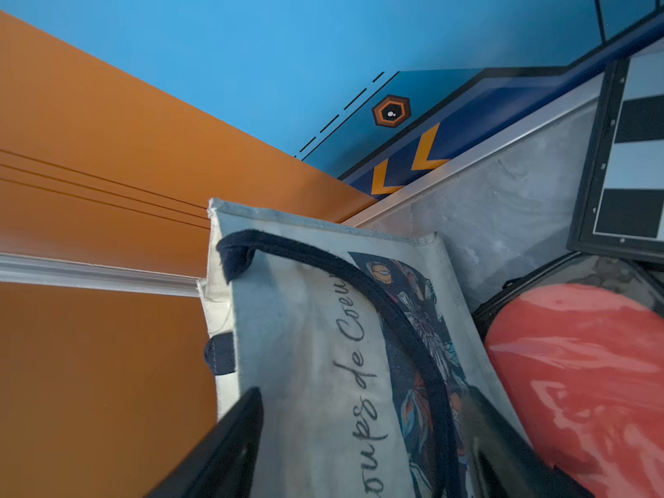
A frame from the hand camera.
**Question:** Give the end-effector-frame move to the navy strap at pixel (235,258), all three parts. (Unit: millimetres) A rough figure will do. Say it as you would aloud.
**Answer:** Left sixty-six millimetres, then up seventeen millimetres, then forward sixty-three millimetres

